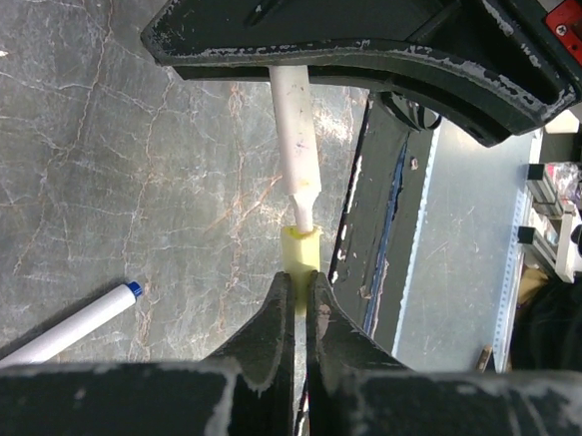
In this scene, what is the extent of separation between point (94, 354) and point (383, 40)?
0.554 feet

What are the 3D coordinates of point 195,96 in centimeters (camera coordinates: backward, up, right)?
(-21.5, 6.0, -4.7)

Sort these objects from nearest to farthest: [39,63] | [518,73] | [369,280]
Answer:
1. [518,73]
2. [39,63]
3. [369,280]

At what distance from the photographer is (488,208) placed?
58.3 cm

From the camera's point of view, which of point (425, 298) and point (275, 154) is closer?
point (275, 154)

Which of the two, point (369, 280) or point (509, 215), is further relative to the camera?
point (509, 215)

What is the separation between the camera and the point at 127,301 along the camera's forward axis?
0.187 metres

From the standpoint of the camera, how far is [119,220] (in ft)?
0.627

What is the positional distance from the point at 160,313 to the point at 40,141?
0.093 m

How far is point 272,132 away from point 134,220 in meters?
0.100

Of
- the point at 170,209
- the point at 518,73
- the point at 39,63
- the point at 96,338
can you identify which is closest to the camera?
the point at 518,73

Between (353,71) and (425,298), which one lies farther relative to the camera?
(425,298)

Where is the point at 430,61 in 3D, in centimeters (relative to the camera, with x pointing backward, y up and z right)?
(-10.8, 4.0, 3.5)

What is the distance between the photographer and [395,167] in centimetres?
37.4

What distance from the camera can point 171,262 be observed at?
0.213m

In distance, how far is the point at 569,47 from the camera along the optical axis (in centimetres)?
9.6

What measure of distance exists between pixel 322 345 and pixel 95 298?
0.137 m

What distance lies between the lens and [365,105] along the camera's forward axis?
33.2 centimetres

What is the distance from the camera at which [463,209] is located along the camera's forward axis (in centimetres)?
51.0

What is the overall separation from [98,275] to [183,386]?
170 millimetres

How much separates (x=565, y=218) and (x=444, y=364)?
62.4cm

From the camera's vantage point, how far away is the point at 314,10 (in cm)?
12.2

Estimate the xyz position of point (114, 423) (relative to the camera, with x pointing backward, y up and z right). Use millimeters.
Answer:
(-32, -15, -13)
